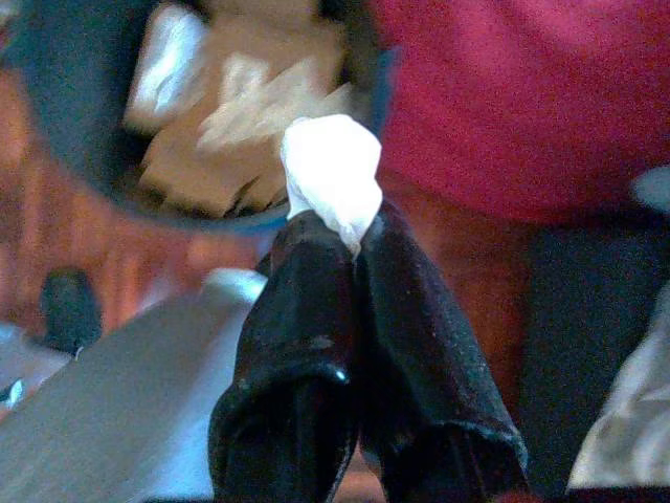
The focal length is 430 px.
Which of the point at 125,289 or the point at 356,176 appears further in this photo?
the point at 125,289

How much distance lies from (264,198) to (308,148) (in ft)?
1.178

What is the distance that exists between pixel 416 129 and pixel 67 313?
53.5cm

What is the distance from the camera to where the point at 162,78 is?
1.519 ft

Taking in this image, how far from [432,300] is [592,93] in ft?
1.150

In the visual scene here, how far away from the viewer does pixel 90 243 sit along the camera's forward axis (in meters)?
0.623

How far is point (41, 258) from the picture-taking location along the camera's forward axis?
624 millimetres

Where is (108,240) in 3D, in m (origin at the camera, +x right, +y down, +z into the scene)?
(-0.331, -0.011, 0.623)

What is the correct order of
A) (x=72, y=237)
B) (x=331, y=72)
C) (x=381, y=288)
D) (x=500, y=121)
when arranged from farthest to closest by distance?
(x=72, y=237)
(x=331, y=72)
(x=500, y=121)
(x=381, y=288)

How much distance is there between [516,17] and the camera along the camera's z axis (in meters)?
0.267

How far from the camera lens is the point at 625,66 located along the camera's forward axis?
29.6cm

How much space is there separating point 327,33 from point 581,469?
1.775ft

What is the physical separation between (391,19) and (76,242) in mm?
541

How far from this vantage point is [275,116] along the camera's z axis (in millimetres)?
476

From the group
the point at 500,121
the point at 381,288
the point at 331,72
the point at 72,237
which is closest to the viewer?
the point at 381,288

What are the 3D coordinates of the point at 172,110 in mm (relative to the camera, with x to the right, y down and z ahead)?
(-182, -155, 479)

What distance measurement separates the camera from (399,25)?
325mm

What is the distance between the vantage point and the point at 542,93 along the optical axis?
33.5 cm

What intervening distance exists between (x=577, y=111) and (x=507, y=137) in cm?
7.0

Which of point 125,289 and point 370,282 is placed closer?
point 370,282

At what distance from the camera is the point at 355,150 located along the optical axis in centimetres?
8.1

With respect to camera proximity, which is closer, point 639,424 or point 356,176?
point 356,176

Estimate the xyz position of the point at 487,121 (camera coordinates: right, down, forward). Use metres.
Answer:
(0.141, -0.117, 0.390)
